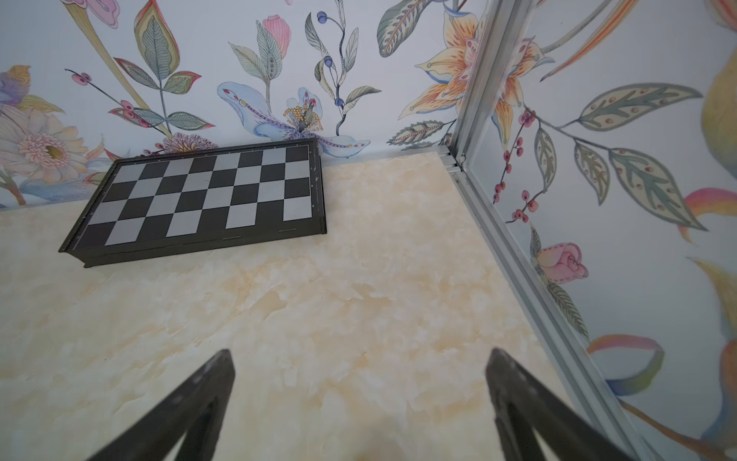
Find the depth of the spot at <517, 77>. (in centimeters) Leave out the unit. 37.0
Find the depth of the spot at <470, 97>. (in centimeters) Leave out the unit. 44.8
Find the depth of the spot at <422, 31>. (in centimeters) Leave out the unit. 34.4
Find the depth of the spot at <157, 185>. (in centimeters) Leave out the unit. 36.1
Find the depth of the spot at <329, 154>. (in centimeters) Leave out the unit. 45.2
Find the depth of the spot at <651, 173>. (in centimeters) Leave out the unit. 22.9
